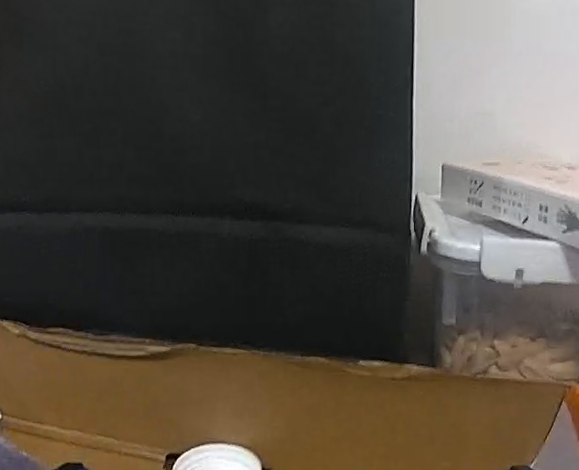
Find the real distance, not the image one, between the open cardboard box located at (x=380, y=413) and the tall black paper bag located at (x=181, y=80). Tell me briefly. Estimated: 17.2 centimetres.
Give me the range from the camera to the point at (x=229, y=101). Tell me briefly. I'd estimate 26.5 centimetres.
Please verify whether the lens is less than 10 centimetres from the tall black paper bag located at (x=181, y=80). No.
what is distance between the point at (x=153, y=27) and the point at (x=410, y=445)
Tell me briefly. 22.0 centimetres or so.
How far from the camera would you say the point at (x=279, y=222) is? Tell me briefly. Its depth is about 27.1 centimetres.
